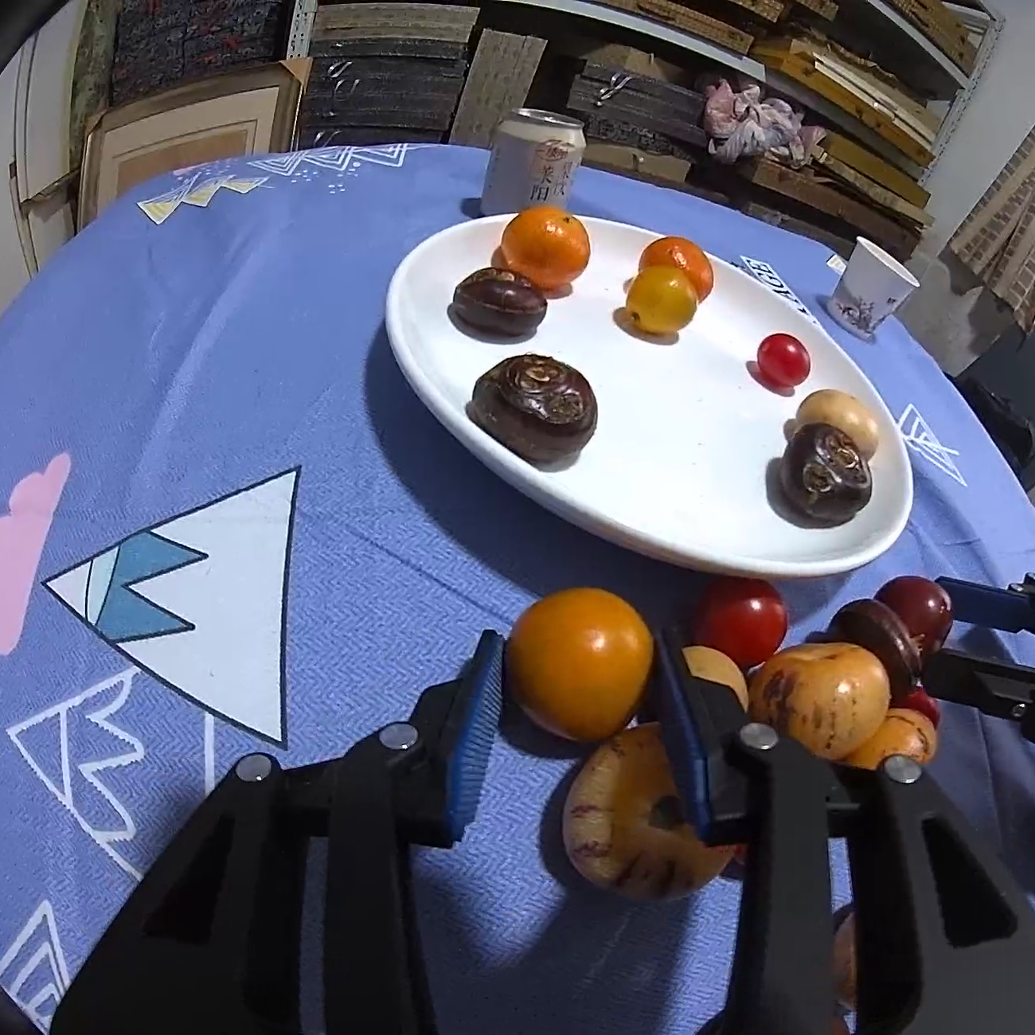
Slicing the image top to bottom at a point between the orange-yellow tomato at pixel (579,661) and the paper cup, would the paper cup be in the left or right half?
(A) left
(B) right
B
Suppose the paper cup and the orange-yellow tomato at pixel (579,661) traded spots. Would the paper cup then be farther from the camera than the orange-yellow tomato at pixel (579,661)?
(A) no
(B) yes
A
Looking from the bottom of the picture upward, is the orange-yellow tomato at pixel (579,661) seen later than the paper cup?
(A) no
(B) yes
A
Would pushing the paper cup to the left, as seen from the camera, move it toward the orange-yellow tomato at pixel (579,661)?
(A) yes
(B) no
A
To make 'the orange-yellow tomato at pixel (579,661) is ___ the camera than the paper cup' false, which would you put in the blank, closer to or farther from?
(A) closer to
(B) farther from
B
